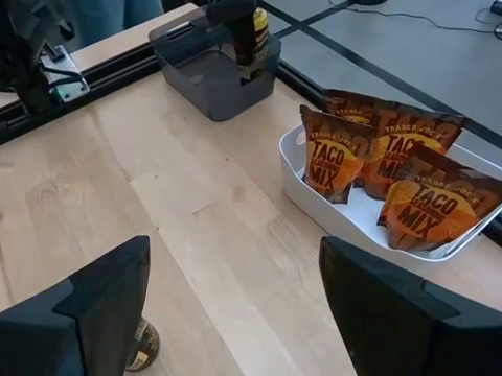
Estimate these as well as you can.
The off-center distance of the orange-brown foil packet at (408, 125) from the gripper centerline is 19 cm to the right.
Ignoring sideways offset, the carried packet at (443, 196) is ahead of the fingertips along the gripper's axis by 18 cm.
Lining my fingers up with the carried packet at (443, 196) takes a sideways move of 21 cm to the right.
The orange-brown foil packet at (408, 125) lies ahead of the gripper tips, along the gripper axis, by 24 cm.
